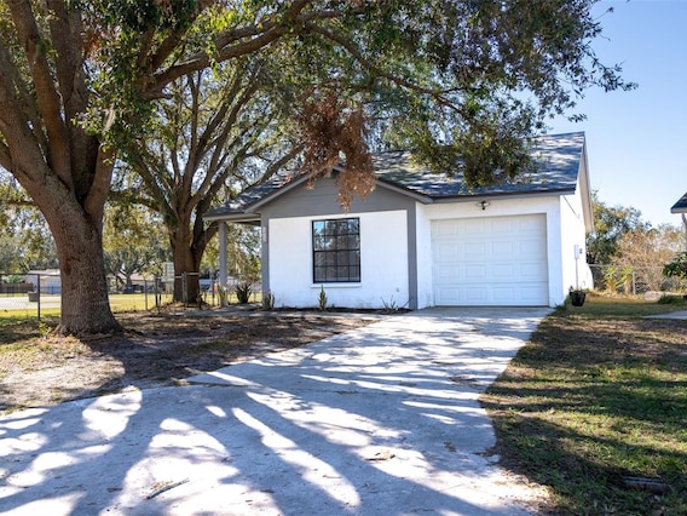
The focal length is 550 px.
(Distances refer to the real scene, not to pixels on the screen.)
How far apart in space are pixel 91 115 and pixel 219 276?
34.6 feet

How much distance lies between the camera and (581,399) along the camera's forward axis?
5241 millimetres

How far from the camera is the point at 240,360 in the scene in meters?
7.78

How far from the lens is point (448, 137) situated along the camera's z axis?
11736 mm

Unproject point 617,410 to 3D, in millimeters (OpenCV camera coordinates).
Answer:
(2422, 1342, 4817)

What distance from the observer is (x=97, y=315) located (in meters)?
10.1

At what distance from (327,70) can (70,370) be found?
26.4 feet

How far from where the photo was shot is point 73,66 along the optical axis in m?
10.4

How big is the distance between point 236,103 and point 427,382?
14333 mm

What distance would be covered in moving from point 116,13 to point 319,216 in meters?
8.08

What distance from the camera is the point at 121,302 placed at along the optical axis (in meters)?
24.6

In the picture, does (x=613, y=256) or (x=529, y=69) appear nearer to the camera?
(x=529, y=69)

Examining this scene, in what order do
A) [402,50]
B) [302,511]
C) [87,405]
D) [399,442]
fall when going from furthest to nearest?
[402,50] > [87,405] > [399,442] > [302,511]

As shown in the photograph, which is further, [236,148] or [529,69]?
[236,148]

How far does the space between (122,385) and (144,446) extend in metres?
2.33

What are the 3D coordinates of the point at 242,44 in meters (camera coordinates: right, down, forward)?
(-1.81, -3.84, 9.92)

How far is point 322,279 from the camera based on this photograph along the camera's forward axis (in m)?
15.2

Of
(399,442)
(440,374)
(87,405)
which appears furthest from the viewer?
(440,374)

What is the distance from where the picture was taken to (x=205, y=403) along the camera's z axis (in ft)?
17.8

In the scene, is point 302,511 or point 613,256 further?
point 613,256

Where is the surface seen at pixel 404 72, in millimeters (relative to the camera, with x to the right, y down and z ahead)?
(1302, -3951, 11682)

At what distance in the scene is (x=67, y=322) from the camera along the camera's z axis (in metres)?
9.96

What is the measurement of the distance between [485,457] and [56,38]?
419 inches
